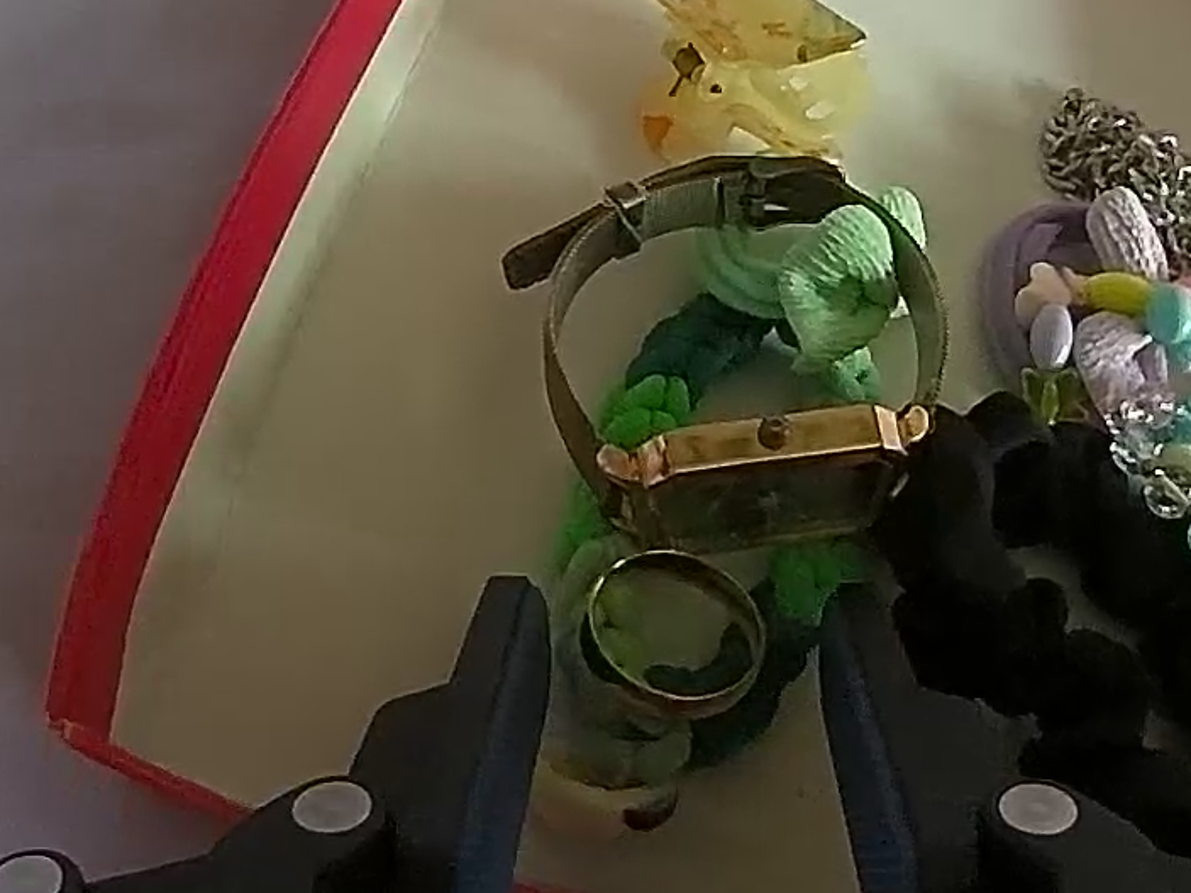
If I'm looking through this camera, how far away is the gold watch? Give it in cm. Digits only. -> 12.5
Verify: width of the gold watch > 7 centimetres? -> No.
